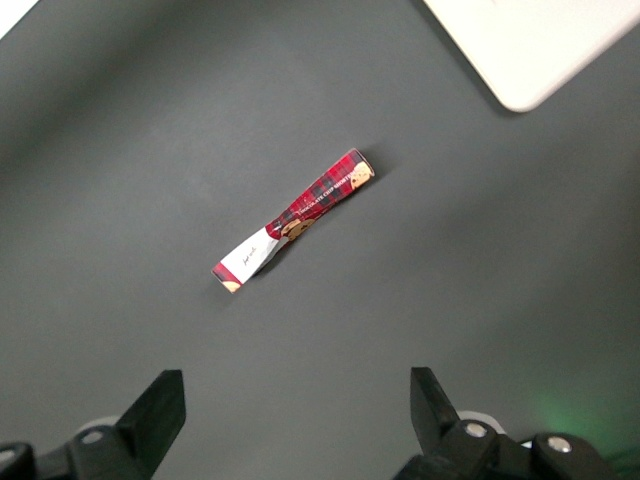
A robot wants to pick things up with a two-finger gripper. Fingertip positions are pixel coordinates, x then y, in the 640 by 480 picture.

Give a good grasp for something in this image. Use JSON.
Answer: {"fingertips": [[277, 205], [300, 231]]}

